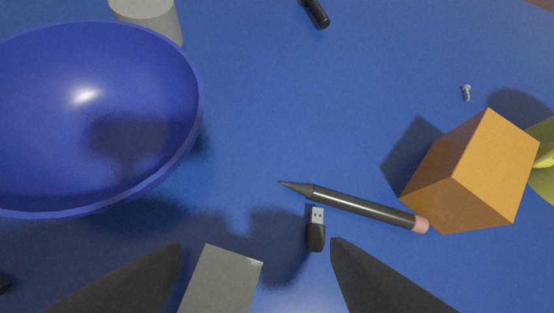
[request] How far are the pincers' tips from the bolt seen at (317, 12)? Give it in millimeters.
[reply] 248 mm
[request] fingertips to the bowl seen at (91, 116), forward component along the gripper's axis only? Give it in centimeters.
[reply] 4.9 cm
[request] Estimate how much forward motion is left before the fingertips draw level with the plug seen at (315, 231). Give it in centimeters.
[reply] 1.9 cm
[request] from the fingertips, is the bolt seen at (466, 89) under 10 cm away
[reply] no
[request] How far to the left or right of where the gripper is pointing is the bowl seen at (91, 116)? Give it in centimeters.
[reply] 12.4 cm to the left
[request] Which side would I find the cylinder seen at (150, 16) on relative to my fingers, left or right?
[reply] left
